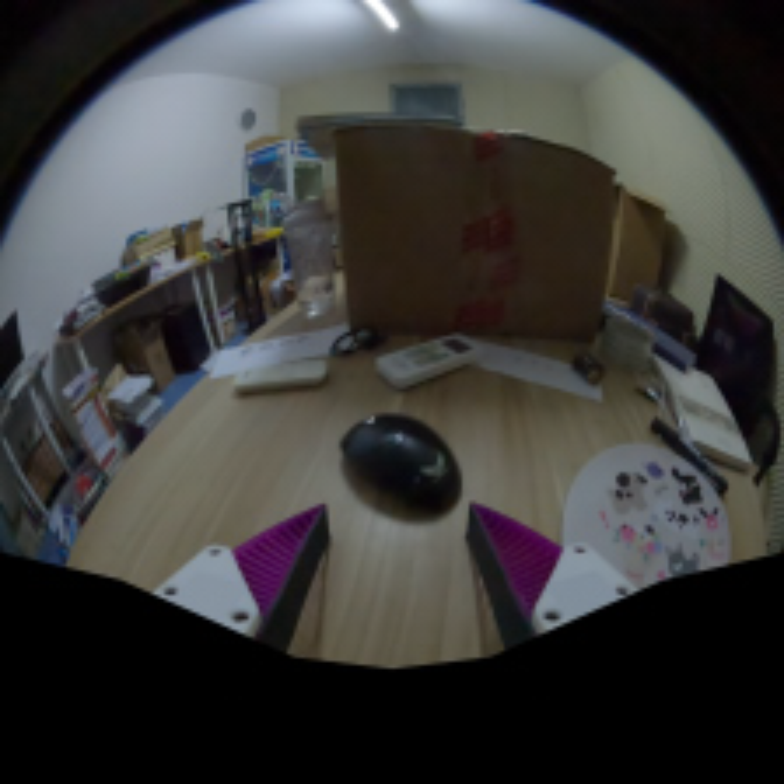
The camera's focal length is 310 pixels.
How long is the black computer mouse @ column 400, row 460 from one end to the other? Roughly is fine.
10 cm
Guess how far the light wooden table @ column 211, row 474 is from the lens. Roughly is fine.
24 cm
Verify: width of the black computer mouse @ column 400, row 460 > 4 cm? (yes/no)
yes
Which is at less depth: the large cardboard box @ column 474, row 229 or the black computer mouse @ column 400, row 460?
the black computer mouse
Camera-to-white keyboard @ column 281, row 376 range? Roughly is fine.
35 cm
